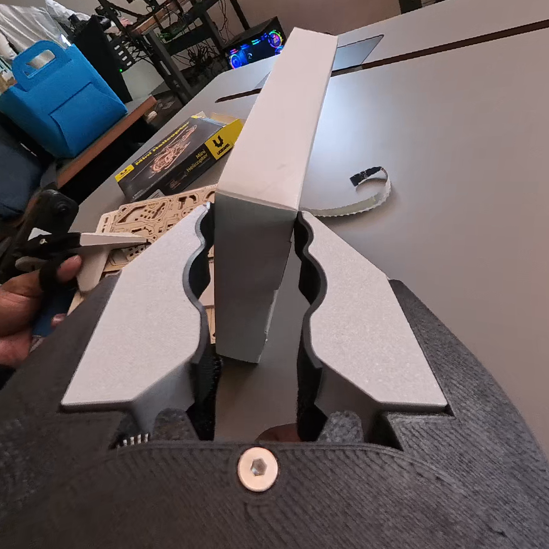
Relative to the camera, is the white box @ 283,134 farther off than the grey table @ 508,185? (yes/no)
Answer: no
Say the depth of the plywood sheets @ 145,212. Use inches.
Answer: The estimated depth of the plywood sheets @ 145,212 from the camera is 15.9 inches.
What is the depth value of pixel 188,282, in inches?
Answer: Pixel 188,282 lies at roughly 3.6 inches from the camera.
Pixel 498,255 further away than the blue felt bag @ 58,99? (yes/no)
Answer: no
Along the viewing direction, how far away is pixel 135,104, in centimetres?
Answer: From the viewpoint of this photo, pixel 135,104 is 124.4 centimetres away.
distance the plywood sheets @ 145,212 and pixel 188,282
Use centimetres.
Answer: The segment joining the plywood sheets @ 145,212 and pixel 188,282 has a length of 34.9 centimetres.
